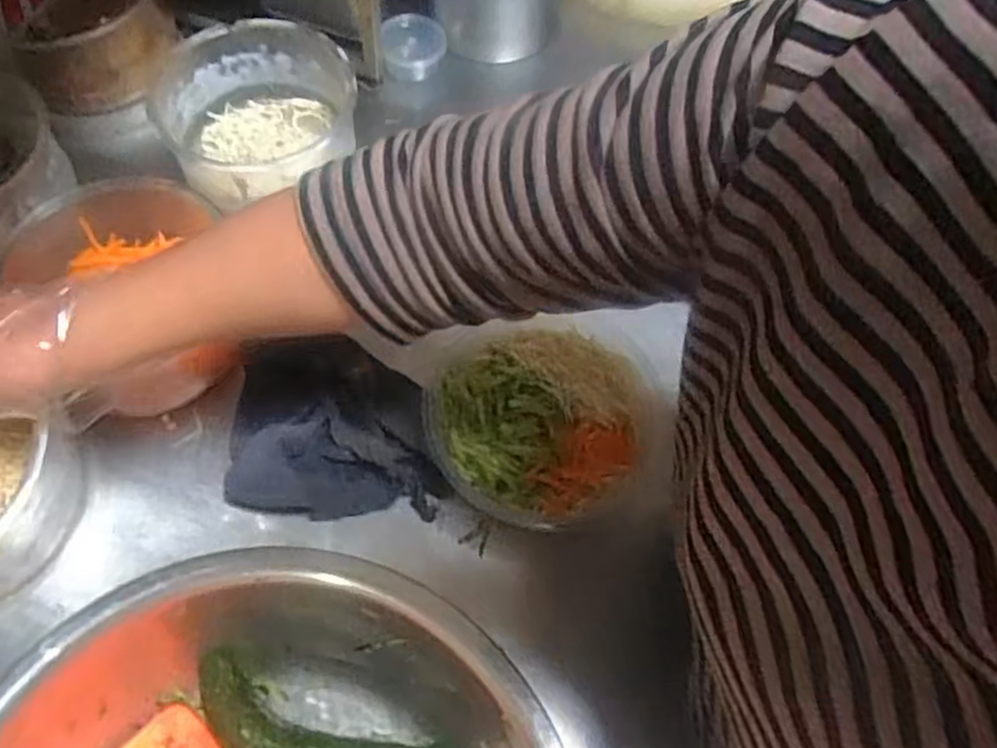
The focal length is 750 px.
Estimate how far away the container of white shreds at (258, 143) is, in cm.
68.4
